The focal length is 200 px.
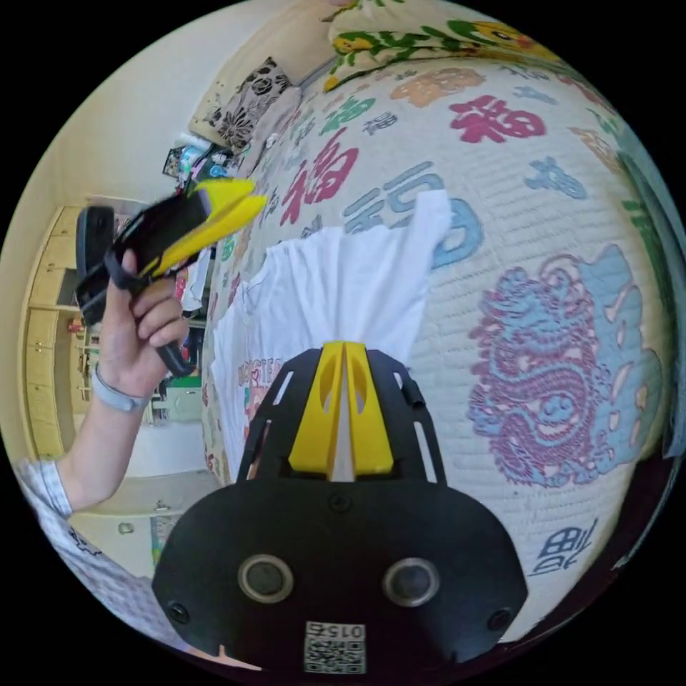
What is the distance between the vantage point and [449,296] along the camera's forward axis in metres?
0.138

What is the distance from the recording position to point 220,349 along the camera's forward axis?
51.3 centimetres

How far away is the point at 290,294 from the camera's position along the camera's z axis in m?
0.281

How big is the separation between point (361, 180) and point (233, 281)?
1.538 feet

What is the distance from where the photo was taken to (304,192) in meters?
0.294

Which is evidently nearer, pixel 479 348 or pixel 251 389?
pixel 479 348

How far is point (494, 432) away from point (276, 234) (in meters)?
0.431

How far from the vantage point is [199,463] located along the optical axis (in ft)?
7.326

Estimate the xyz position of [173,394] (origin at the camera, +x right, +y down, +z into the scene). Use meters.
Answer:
(-1.881, 0.522, 1.747)

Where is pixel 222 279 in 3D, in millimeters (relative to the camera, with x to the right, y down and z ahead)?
(-435, -248, 636)

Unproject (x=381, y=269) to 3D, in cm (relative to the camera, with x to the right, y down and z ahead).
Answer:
(3.8, -7.4, 18.1)

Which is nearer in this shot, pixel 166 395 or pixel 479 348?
pixel 479 348

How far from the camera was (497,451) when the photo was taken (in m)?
0.104

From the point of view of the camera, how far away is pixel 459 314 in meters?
0.133

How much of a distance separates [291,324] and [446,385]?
208 millimetres

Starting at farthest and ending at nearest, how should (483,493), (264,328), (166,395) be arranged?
1. (166,395)
2. (264,328)
3. (483,493)

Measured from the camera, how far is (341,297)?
21.2 centimetres

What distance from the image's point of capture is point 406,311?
16.2cm

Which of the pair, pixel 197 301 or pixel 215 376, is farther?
pixel 197 301

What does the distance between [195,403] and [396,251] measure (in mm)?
2589

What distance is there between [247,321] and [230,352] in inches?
5.26

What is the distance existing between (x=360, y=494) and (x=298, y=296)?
0.834ft

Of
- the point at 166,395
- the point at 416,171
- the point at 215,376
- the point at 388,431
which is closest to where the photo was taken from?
the point at 388,431
